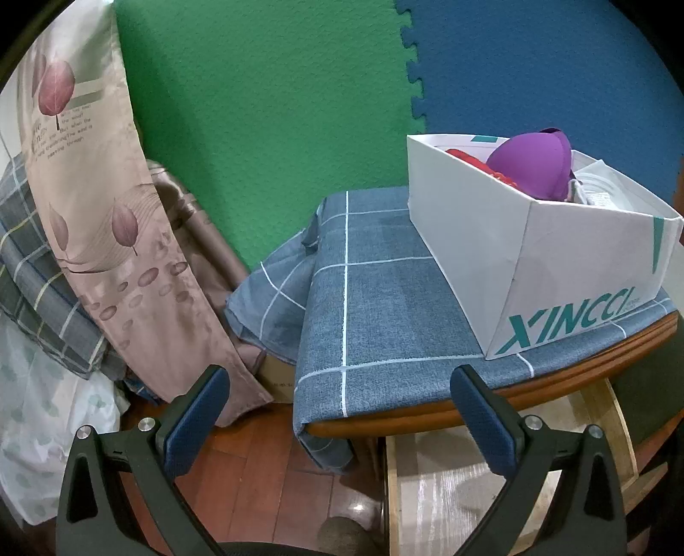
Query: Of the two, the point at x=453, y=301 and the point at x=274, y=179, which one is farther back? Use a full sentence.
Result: Of the point at x=453, y=301 and the point at x=274, y=179, the more distant from the viewpoint is the point at x=274, y=179.
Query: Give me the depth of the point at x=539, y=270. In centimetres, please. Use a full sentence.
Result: Measured from the camera, the point at x=539, y=270 is 11.0 centimeters away.
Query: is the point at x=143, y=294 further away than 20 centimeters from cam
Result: Yes.
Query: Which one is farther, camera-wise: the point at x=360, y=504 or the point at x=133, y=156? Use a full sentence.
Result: Of the point at x=360, y=504 and the point at x=133, y=156, the camera is farther from the point at x=360, y=504.
